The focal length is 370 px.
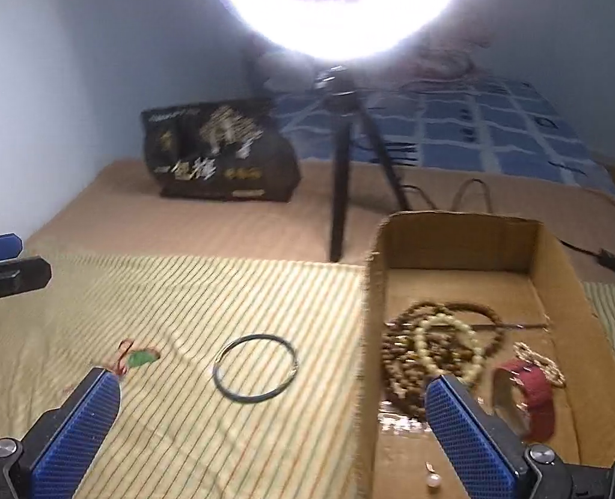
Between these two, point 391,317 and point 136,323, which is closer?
point 391,317

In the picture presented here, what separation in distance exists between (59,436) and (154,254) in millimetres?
410

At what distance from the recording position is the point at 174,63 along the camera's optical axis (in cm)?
84.3

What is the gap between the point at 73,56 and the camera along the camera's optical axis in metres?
0.562

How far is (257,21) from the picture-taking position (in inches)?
13.07

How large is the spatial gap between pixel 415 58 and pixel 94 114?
2.908 feet

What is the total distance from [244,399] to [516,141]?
0.731 m

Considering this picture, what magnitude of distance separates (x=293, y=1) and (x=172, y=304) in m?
0.337

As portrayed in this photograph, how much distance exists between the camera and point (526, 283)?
32.0 cm

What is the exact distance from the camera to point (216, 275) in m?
0.395

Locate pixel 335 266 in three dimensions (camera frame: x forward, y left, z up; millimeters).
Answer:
(383, -29, -18)

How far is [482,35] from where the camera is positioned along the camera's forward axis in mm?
860

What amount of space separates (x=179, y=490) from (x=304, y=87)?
1155 millimetres

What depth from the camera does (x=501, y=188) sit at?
0.487 meters

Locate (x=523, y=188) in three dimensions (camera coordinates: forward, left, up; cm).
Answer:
(48.3, -32.7, 9.2)

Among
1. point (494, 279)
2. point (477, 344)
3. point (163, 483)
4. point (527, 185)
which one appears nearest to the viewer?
point (163, 483)

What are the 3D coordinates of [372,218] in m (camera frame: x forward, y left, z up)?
(0.462, -0.082, 0.039)

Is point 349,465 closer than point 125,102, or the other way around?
point 349,465

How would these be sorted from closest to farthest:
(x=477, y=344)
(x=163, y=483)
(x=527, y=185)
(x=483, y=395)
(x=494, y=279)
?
(x=163, y=483)
(x=483, y=395)
(x=477, y=344)
(x=494, y=279)
(x=527, y=185)

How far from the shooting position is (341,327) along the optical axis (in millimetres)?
318

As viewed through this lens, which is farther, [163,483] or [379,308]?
[379,308]

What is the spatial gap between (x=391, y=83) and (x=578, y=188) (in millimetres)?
719

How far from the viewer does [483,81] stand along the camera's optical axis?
1.168 m
